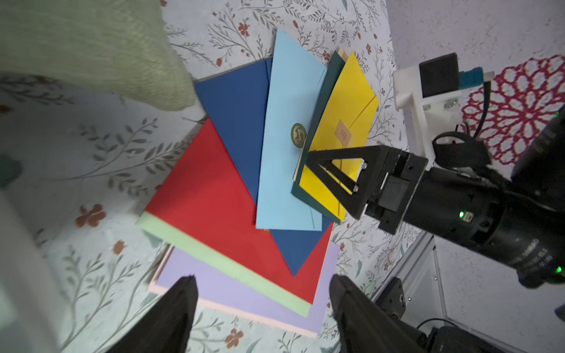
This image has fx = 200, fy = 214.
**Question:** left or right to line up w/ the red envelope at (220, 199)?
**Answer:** left

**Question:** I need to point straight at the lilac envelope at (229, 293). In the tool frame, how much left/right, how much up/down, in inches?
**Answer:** 1.5 to the left, then 3.7 down

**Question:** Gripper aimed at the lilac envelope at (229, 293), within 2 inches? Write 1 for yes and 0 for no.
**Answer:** 0

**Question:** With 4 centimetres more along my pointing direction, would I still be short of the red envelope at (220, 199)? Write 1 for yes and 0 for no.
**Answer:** 1

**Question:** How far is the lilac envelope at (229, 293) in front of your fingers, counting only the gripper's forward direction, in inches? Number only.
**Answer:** 2.4

